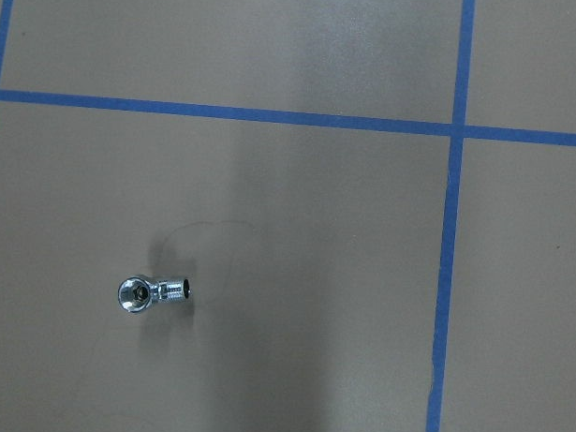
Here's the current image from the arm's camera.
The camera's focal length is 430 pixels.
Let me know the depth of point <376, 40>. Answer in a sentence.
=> Relative to the camera, point <376, 40> sits at a depth of 359 mm.
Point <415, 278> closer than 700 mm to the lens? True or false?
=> true
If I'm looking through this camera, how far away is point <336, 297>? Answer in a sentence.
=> Along the camera's viewing axis, point <336, 297> is 347 mm out.
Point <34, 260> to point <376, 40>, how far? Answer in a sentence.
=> The Euclidean distance from point <34, 260> to point <376, 40> measures 344 mm.
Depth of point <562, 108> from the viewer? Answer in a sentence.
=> In this image, the depth of point <562, 108> is roughly 342 mm.
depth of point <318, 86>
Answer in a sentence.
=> From the lens, point <318, 86> is about 360 mm away.
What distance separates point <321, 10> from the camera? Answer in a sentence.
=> The picture puts point <321, 10> at a depth of 364 mm.
